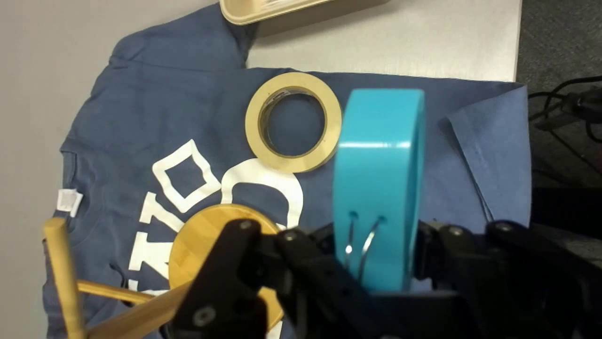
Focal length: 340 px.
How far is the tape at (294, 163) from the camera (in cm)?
37.4
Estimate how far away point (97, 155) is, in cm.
46.7
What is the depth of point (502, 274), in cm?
9.3
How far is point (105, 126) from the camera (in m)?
0.466
